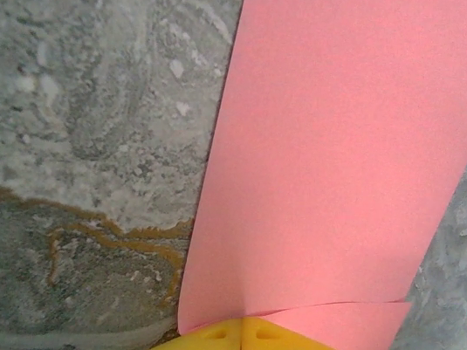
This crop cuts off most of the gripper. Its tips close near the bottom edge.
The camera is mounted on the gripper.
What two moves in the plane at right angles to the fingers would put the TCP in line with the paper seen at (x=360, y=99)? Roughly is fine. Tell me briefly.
31 millimeters right and 59 millimeters up.
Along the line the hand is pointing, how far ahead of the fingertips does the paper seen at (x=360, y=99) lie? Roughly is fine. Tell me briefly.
Roughly 22 millimeters ahead of the tips.
